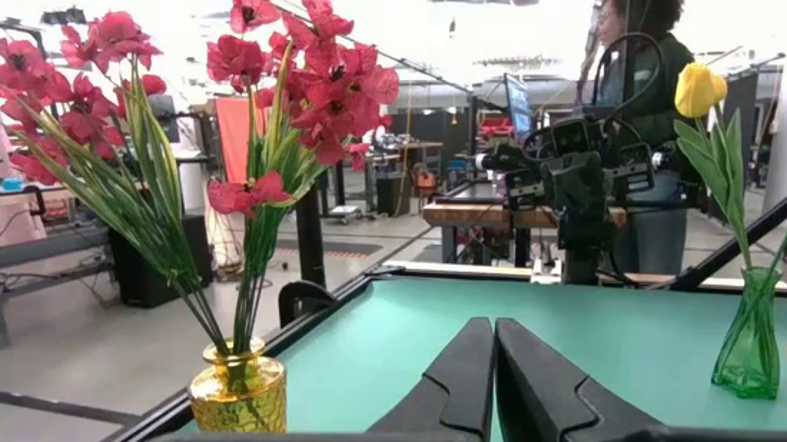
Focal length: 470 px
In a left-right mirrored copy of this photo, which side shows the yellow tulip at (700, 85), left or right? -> left
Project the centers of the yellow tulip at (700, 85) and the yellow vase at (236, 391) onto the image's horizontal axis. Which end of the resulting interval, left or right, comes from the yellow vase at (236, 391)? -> left
